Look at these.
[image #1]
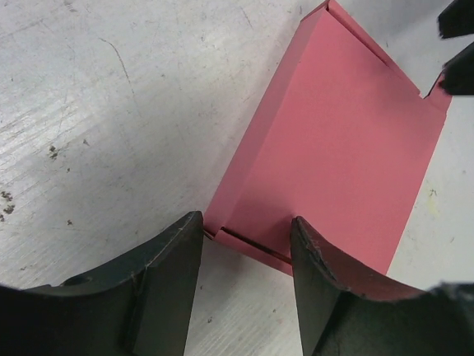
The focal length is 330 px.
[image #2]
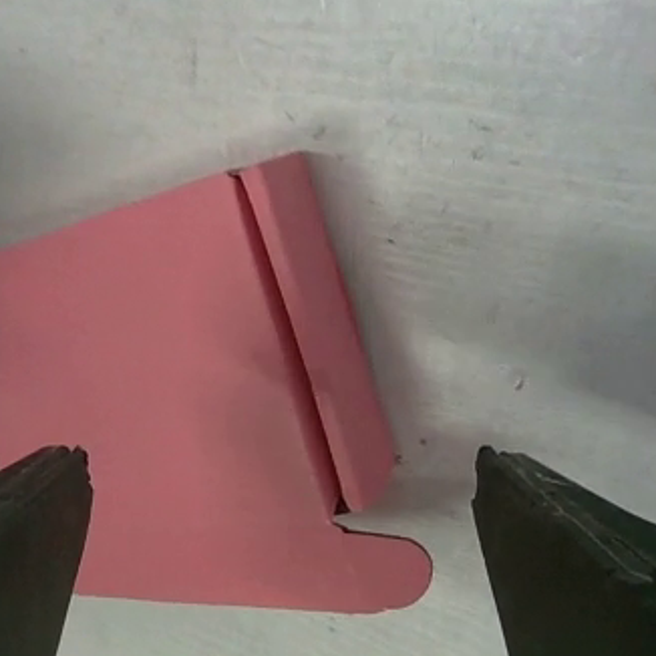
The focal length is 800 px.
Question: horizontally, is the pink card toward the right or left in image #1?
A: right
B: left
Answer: A: right

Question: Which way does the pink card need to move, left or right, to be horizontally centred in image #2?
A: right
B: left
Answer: A: right

